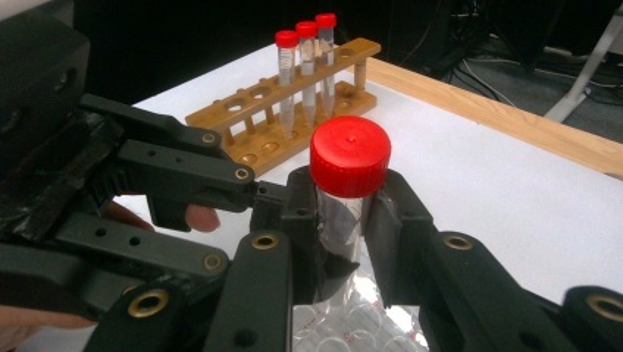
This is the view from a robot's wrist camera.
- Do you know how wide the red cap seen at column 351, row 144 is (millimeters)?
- The red cap seen at column 351, row 144: about 16 mm.
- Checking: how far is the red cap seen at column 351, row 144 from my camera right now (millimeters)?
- 67 mm or so.
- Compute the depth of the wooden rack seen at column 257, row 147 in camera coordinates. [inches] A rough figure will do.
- 14 in, roughly.
